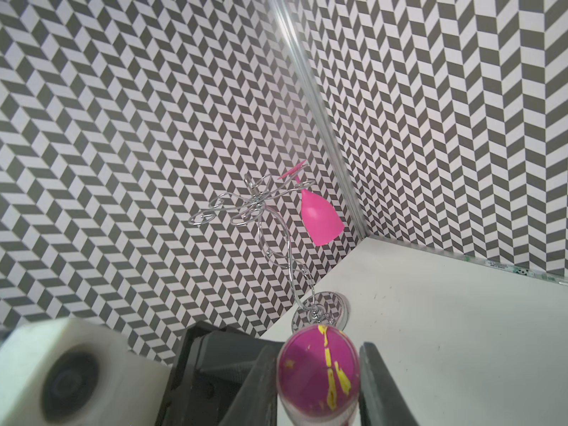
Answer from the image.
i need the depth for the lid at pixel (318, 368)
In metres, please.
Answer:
0.086 metres
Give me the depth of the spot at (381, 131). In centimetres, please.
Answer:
54.8 centimetres
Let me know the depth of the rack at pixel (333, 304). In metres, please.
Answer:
0.564 metres
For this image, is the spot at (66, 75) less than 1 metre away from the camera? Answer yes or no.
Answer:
Yes
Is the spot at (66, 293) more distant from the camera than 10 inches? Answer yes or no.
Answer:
Yes
